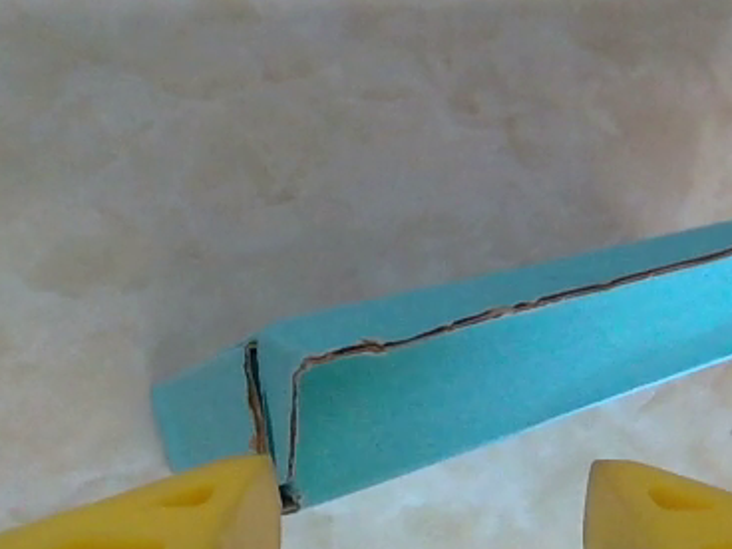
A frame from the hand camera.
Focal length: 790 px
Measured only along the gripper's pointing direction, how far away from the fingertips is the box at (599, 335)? 5.4cm
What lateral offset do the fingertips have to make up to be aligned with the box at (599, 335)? right: 3.2cm
